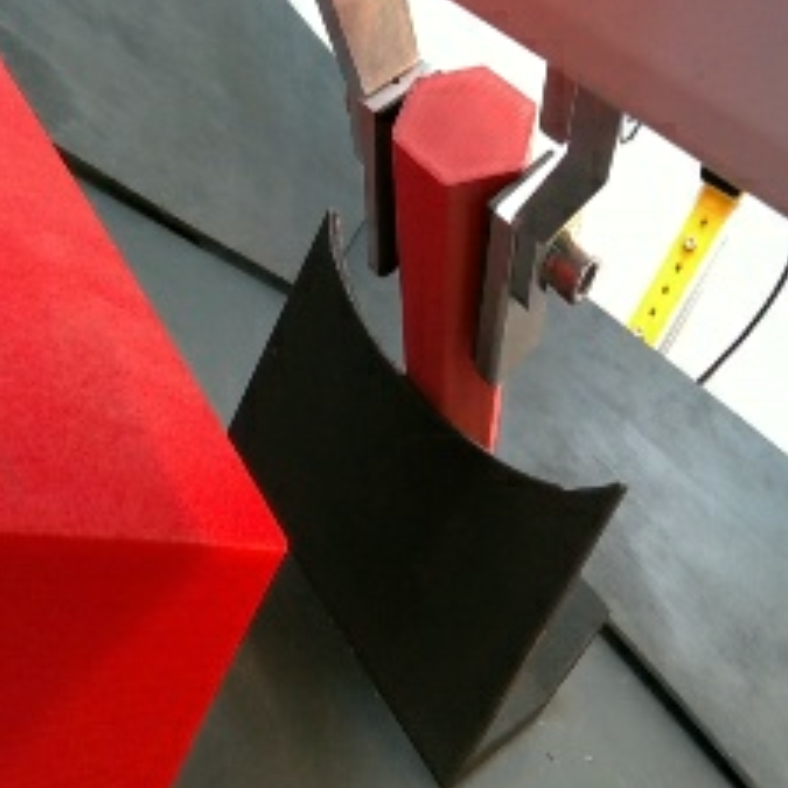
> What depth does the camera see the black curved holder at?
About 0.149 meters.
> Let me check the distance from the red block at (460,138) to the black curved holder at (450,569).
The distance is about 0.083 meters.
